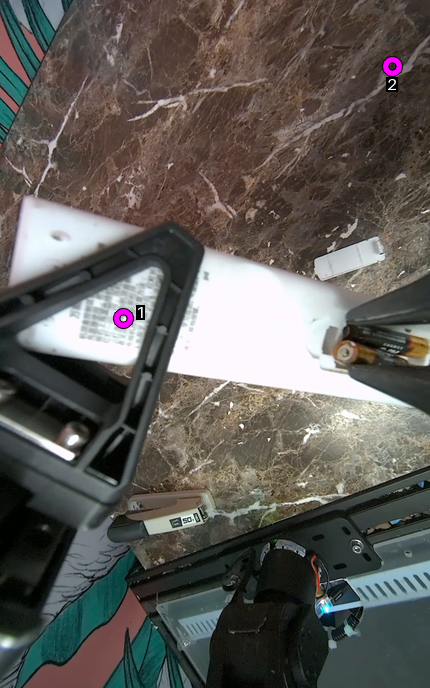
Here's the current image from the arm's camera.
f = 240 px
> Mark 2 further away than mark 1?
Yes.
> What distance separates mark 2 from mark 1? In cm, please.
33.5
